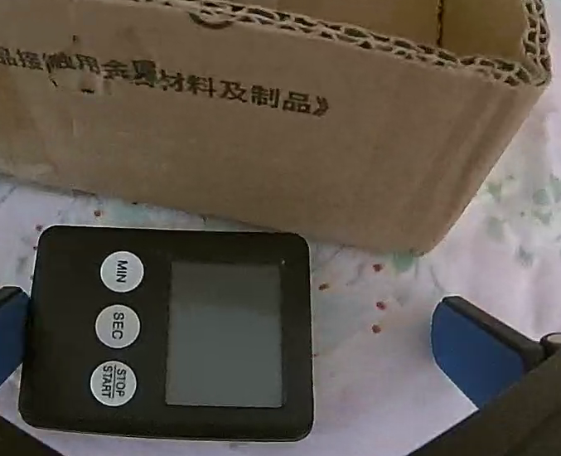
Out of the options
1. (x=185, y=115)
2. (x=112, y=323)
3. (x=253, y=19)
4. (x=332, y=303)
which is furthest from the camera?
(x=332, y=303)

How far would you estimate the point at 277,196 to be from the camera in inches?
5.42

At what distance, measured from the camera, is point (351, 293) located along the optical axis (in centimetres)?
15.9

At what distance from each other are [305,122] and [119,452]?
0.09 meters

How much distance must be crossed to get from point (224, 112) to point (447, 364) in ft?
0.24

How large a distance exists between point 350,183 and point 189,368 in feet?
0.18

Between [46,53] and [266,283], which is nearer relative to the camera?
[46,53]

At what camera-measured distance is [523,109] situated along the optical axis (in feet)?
0.32

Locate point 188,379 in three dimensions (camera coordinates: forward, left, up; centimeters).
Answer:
(13.4, 2.0, -3.4)

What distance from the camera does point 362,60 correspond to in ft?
0.31

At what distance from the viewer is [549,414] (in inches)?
2.84

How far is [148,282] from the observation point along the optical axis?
13.8 centimetres

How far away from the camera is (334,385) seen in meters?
0.15

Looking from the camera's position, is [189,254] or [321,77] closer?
[321,77]

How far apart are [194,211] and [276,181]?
31mm

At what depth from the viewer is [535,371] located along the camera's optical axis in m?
0.08

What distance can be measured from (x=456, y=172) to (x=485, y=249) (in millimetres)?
57

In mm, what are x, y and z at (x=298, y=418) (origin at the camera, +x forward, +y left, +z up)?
(135, -4, -43)

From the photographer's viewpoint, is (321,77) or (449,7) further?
(449,7)

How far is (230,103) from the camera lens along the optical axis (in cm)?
10.8

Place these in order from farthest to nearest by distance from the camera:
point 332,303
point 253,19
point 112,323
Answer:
point 332,303 > point 112,323 > point 253,19

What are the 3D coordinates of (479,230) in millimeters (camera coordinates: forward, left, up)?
(169, -56, -1)

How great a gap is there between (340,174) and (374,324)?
0.05 metres
